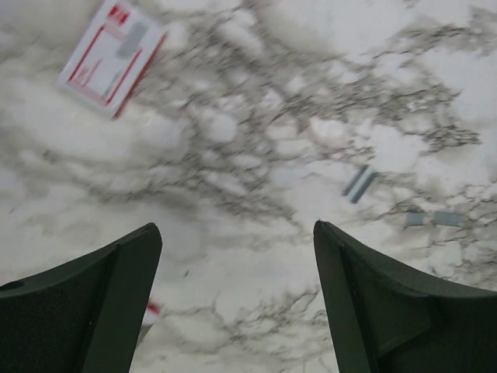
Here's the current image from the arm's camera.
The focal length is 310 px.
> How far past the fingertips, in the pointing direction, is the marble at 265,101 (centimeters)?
Something like 12 cm.
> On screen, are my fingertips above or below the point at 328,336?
The fingertips appear above the point at 328,336 in the image.
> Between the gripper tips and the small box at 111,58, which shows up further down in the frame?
In the frame, the gripper tips appear further down.
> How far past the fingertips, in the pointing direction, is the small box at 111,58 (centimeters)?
Something like 11 cm.
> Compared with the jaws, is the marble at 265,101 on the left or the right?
For the marble at 265,101, it's right.
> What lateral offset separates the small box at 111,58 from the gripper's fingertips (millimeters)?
82 mm left or so.
